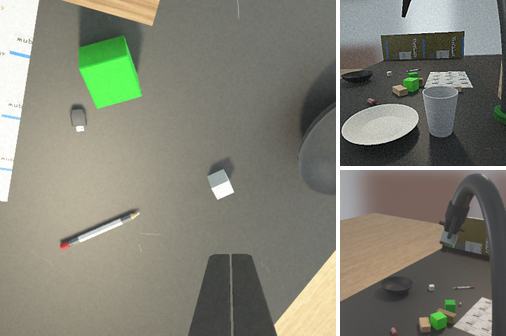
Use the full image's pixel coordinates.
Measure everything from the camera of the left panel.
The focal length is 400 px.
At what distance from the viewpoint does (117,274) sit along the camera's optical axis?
619 mm

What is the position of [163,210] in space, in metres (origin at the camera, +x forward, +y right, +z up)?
(0.545, -0.006, -0.057)

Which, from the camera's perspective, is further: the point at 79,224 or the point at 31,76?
the point at 79,224

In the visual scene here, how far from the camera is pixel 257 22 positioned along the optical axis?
1.288ft

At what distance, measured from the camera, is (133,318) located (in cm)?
70.6

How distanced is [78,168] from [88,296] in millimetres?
258

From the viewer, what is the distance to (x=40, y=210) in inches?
20.06

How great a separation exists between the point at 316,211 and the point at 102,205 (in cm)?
31.9

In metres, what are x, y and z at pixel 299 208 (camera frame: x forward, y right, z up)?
(0.590, 0.196, -0.061)

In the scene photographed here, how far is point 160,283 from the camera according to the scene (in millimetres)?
654

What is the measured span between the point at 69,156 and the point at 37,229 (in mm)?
125

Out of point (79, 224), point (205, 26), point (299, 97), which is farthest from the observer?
point (79, 224)

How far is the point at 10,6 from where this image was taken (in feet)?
1.163

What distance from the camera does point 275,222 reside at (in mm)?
603

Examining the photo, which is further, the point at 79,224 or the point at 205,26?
the point at 79,224

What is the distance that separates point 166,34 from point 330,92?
0.687 ft

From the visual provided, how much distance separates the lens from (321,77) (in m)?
0.445

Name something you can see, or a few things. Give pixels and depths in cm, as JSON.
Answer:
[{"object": "plug", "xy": [78, 118], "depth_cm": 42.8}, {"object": "cube", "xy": [109, 71], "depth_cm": 35.8}, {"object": "pencil", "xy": [98, 231], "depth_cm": 53.9}, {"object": "block", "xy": [220, 184], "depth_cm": 49.8}]
